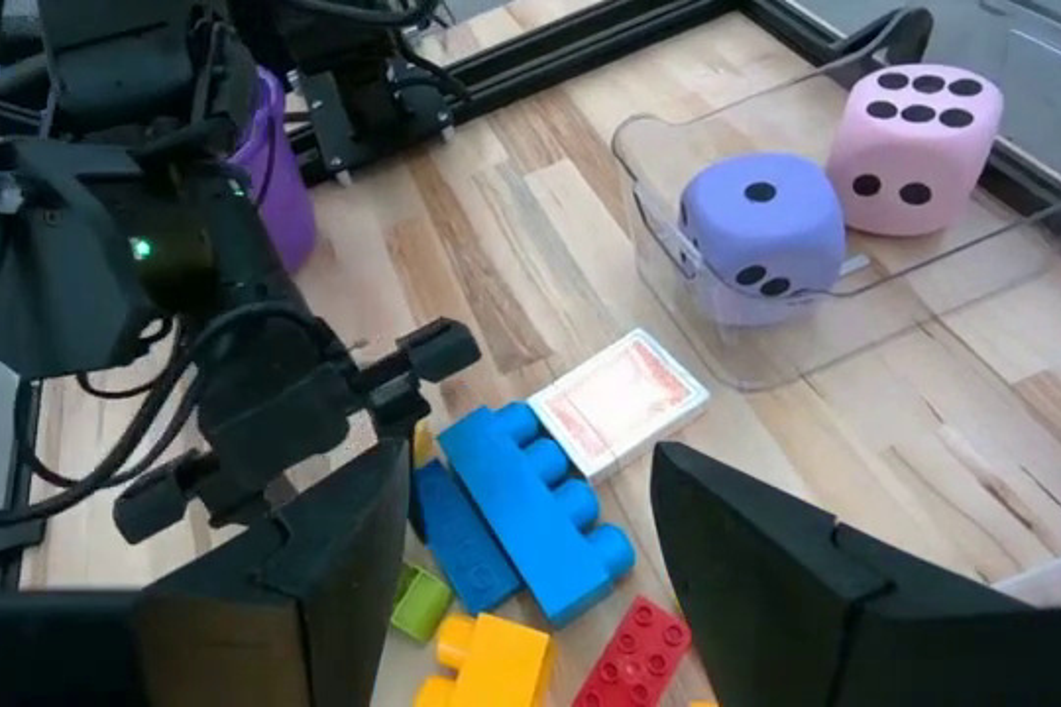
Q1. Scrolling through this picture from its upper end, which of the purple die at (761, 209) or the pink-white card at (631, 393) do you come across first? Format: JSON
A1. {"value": "the purple die"}

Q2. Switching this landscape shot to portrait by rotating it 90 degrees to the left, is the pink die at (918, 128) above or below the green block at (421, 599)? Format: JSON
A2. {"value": "above"}

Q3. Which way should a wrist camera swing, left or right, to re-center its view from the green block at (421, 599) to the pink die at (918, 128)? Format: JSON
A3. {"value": "right"}

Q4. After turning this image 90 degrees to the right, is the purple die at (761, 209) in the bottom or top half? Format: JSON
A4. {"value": "bottom"}

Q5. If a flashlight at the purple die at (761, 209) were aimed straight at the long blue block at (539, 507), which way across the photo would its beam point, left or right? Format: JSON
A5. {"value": "left"}

